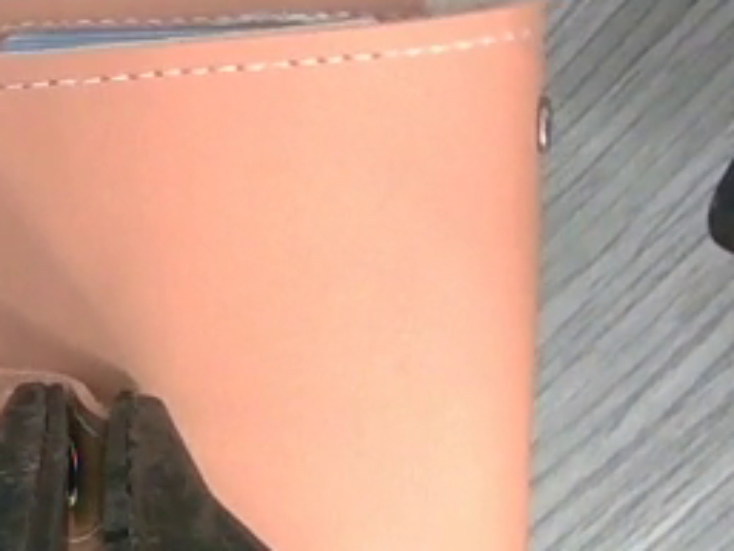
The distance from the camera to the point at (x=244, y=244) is 14.2 centimeters.
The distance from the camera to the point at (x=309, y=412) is 15.0 centimeters.
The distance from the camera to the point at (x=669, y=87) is 17.5 centimeters.
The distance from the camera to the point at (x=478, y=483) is 16.2 centimeters.
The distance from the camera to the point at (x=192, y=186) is 13.9 centimeters.
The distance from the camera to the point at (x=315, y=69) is 13.8 centimeters.
